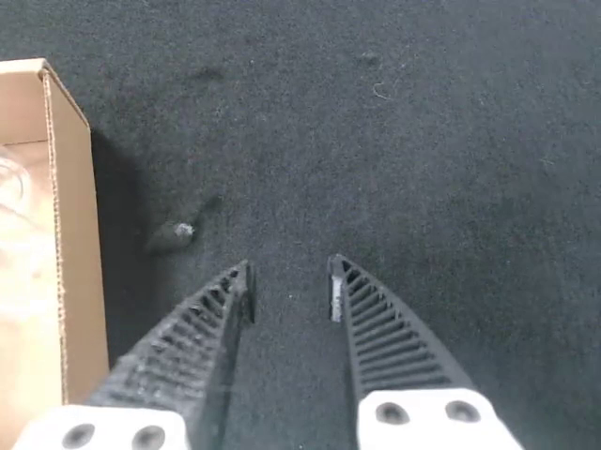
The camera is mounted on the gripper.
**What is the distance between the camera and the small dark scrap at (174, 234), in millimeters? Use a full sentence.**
Along the camera's viewing axis, the small dark scrap at (174, 234) is 197 mm out.

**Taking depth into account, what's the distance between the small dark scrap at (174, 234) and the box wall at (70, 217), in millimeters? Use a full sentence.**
The distance separating the small dark scrap at (174, 234) and the box wall at (70, 217) is roughly 48 mm.

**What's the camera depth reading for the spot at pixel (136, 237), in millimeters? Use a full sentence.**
Seen from the camera, the spot at pixel (136, 237) lies at a depth of 195 mm.

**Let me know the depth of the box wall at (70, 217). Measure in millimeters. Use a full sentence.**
The box wall at (70, 217) is at a depth of 158 mm.

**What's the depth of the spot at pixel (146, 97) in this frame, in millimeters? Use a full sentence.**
The spot at pixel (146, 97) lies at roughly 216 mm from the camera.

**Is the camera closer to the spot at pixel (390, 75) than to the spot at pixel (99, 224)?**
No.

